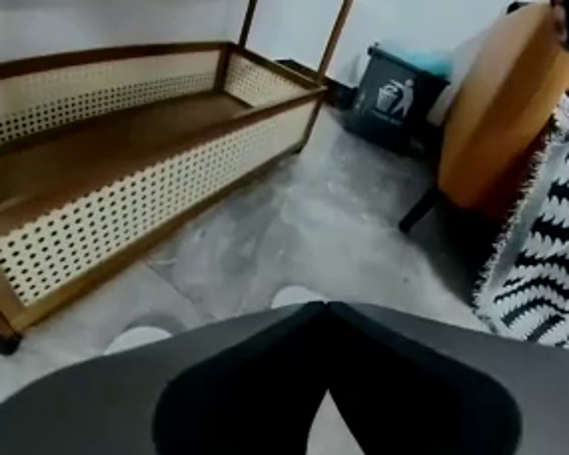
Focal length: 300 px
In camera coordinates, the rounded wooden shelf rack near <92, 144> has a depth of 48.1 cm.
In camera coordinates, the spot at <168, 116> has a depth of 60.8 cm.
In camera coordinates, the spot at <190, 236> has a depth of 49.0 cm.
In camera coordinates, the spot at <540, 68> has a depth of 30.6 cm.
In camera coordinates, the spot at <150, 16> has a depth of 49.6 cm.
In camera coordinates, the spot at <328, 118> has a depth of 99.0 cm.
